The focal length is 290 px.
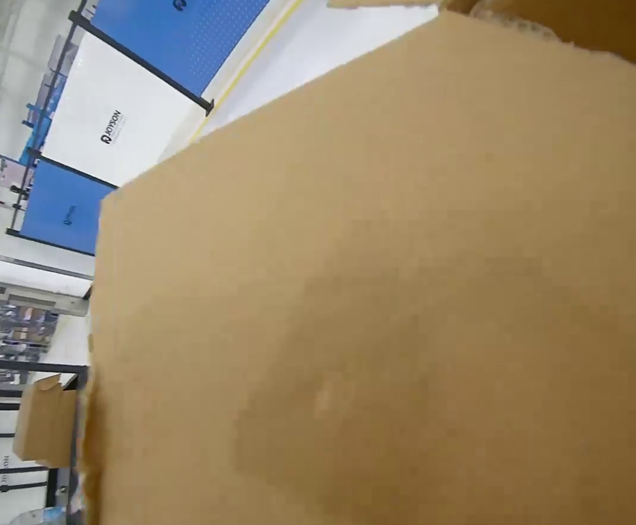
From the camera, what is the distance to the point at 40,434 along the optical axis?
647 millimetres

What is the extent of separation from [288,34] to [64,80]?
6.538 feet

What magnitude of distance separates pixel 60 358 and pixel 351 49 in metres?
4.816

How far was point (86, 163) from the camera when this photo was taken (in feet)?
9.396

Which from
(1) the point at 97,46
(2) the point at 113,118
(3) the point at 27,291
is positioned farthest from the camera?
(3) the point at 27,291

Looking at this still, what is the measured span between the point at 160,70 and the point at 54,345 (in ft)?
13.699

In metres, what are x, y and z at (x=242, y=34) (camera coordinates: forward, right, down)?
(2.336, -0.612, -1.861)

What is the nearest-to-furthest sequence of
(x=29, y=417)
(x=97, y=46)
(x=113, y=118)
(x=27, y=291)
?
1. (x=29, y=417)
2. (x=97, y=46)
3. (x=113, y=118)
4. (x=27, y=291)

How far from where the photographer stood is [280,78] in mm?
1950

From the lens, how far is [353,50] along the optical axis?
152.1 cm

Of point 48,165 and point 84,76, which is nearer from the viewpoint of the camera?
point 84,76

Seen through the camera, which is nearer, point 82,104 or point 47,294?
point 82,104

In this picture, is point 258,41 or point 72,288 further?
point 72,288

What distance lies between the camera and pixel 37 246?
3.352 metres

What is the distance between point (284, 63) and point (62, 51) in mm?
1863

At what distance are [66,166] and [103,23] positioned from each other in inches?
58.67

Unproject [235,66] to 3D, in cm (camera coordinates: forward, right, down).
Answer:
(250.4, -72.2, -170.8)

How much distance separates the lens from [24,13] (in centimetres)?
278.2

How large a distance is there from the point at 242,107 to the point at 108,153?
1708 mm

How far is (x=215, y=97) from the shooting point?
2.672m

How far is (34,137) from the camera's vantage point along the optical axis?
8.675ft

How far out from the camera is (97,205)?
3.258 m

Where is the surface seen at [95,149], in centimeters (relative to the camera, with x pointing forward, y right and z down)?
(277.9, -223.7, -114.5)
